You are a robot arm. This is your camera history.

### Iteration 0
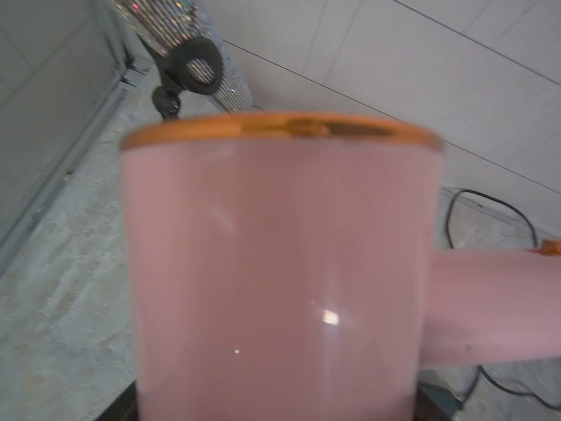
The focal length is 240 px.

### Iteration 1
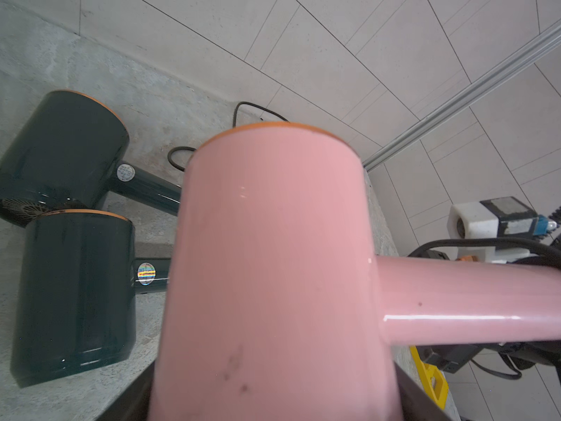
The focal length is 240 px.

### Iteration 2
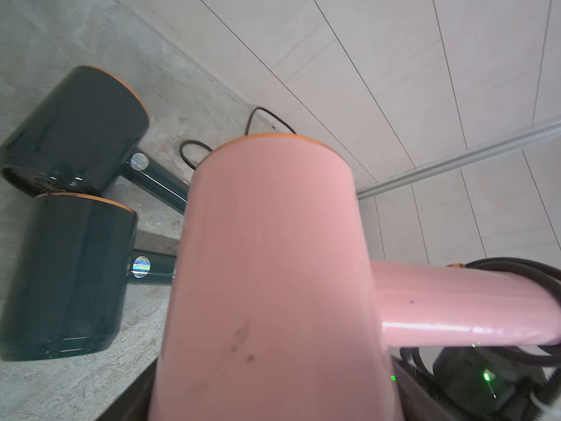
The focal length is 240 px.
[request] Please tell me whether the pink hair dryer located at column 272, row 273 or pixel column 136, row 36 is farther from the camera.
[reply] Pixel column 136, row 36
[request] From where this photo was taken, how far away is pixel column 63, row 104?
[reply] About 20.1 centimeters
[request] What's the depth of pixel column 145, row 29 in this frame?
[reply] About 34.3 centimeters
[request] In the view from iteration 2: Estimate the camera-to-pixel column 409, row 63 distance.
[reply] About 45.4 centimeters
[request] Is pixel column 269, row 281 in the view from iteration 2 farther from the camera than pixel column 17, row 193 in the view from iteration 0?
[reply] No
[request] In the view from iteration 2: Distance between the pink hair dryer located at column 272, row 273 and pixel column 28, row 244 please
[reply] About 21.2 centimeters
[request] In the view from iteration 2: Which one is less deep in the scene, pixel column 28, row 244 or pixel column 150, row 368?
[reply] Pixel column 150, row 368
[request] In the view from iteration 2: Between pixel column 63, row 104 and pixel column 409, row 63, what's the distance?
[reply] About 52.4 centimeters
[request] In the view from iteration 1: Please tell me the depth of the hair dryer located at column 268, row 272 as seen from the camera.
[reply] About 6.1 centimeters
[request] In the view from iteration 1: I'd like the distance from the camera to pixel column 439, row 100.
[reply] About 67.0 centimeters
